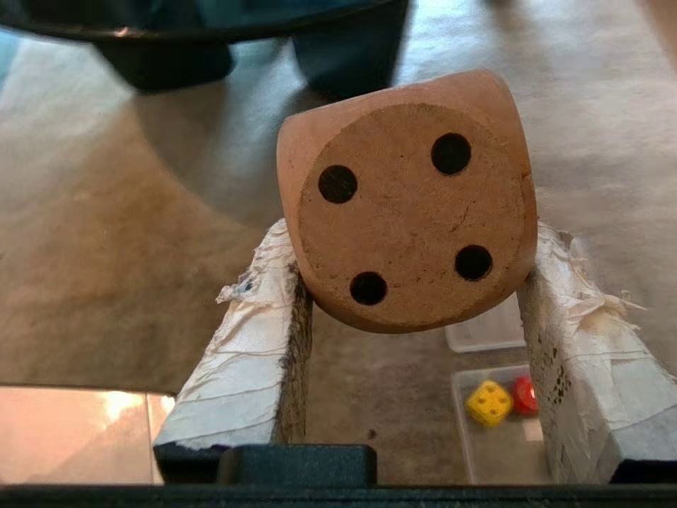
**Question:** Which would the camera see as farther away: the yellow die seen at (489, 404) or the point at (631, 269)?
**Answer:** The point at (631, 269)

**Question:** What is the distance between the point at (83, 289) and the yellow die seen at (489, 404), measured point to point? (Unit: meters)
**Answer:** About 0.717 m

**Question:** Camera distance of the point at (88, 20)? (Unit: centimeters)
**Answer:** About 48.0 cm

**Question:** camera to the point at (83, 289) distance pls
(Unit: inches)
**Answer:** About 33.1 in

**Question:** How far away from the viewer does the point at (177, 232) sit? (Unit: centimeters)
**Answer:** About 88.0 cm

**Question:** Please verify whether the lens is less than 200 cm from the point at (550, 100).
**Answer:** Yep

